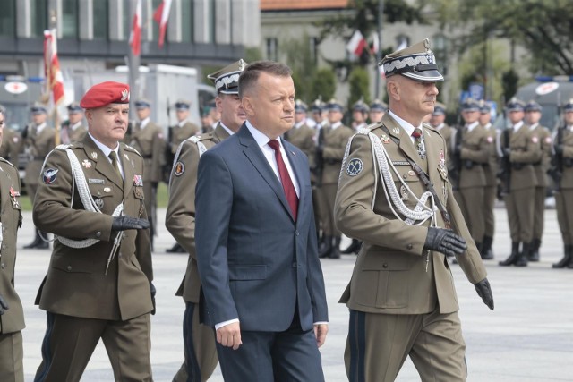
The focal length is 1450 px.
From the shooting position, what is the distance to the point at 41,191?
715 centimetres

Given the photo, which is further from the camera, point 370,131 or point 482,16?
point 482,16

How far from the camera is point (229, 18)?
226 ft

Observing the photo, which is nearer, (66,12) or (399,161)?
(399,161)

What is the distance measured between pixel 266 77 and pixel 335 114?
46.7 feet

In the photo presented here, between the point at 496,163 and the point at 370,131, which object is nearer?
the point at 370,131

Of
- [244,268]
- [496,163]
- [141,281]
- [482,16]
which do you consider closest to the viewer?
[244,268]

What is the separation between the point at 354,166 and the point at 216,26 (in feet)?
205

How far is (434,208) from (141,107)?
14.0 metres

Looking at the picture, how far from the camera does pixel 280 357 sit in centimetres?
570

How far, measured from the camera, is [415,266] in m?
6.45

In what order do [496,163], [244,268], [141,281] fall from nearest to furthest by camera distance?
[244,268] → [141,281] → [496,163]

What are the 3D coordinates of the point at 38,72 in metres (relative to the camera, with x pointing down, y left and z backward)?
(-5.04, 10.55, -61.94)

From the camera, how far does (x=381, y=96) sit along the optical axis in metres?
74.2

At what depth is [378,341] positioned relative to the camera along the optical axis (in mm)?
6449

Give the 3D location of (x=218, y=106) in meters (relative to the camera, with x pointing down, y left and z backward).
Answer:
(-0.45, 0.36, -7.67)

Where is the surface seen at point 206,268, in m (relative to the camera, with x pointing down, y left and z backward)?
(0.30, 0.31, -5.55)

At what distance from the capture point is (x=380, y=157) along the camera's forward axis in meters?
6.53

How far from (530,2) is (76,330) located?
147 ft

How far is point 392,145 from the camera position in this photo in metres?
6.60

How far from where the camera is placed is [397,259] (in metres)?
6.48

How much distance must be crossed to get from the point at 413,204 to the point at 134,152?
1.78 metres

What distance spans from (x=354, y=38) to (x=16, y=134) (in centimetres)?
2755
